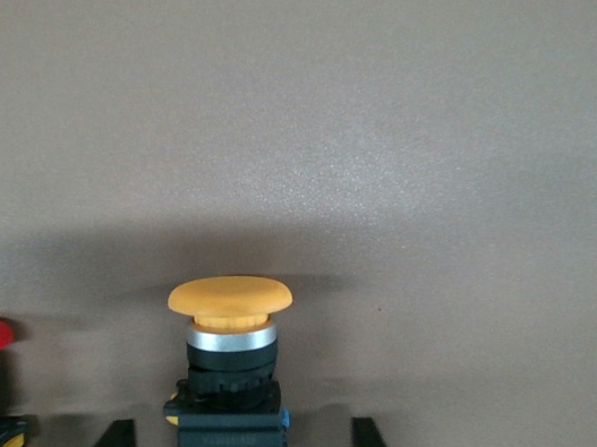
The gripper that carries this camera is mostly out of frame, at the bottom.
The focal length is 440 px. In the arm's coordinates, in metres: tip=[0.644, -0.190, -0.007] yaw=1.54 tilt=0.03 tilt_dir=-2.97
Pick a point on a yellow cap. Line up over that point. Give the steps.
Yellow cap: pixel (230, 302)
Where the gripper would land: (243, 432)
Error right in the image ≈ -0.002 m
Error up in the image ≈ 0.053 m
Image right, in the arm's axes = (cos(yaw), sin(yaw)) = (cos(1.54), sin(1.54)) = (0.031, 1.000)
Image up, in the arm's axes = (-sin(yaw), cos(yaw)) = (-1.000, 0.031)
Move = error right * image right + error up * image up = -0.002 * (0.031, 1.000) + 0.053 * (-1.000, 0.031) = (-0.053, 0.000) m
New position = tip + move = (0.644, -0.190) + (-0.053, 0.000) = (0.591, -0.190) m
Length of the move = sqrt((-0.053)^2 + 0.000^2) = 0.053 m
Lined up before the move (within 0.02 m)? 0.053 >= 0.02, so no
